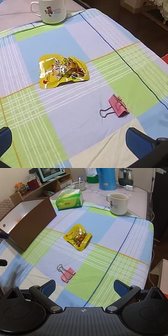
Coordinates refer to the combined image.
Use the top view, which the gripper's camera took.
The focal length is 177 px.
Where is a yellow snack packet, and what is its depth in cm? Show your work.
Position in the image: (63, 71)
Endpoints: (38, 73), (85, 65)
Apparent size = √((85 − 38)² + (73 − 65)²) = 48 px
True size ≈ 10.5 cm
Depth = focal length × true size ÷ apparent size = 177 × 10.5 ÷ 48 = 38.7 cm
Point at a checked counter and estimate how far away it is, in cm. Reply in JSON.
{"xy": [34, 139], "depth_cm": 29.4}
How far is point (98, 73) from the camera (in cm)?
39.4
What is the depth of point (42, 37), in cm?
48.0
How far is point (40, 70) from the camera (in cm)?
38.7
